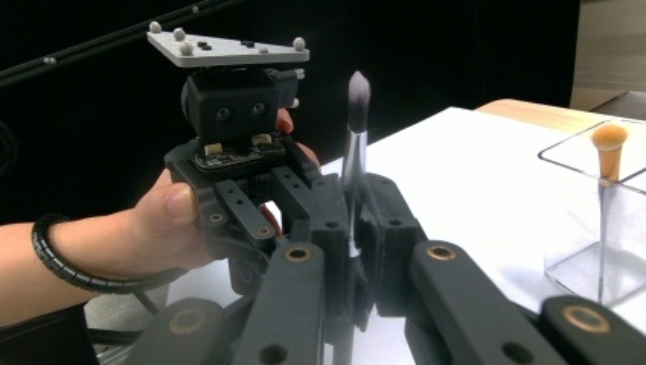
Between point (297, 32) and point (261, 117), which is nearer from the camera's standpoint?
point (261, 117)

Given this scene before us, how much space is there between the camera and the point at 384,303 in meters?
0.08

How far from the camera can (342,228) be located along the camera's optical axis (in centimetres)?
7.5

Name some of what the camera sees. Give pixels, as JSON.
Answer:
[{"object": "brush", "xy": [355, 137]}]

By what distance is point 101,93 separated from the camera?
0.89m

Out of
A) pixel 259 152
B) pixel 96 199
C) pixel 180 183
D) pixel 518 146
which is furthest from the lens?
pixel 96 199

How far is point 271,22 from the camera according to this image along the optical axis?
941mm

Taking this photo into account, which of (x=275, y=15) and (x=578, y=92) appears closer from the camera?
(x=275, y=15)

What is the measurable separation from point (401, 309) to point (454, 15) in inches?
44.94

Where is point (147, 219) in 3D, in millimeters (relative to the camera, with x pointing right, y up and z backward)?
(-90, -19, -170)

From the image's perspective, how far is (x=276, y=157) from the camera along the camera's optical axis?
0.18 metres

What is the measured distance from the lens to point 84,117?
0.90 metres

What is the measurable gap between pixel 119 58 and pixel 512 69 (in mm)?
1186

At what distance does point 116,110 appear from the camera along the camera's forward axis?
0.92 metres

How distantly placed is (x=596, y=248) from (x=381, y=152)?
1.122ft

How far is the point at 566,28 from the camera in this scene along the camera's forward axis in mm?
1041

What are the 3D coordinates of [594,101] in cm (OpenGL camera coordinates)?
(128.5, 38.3, -155.0)

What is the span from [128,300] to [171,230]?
1780 millimetres
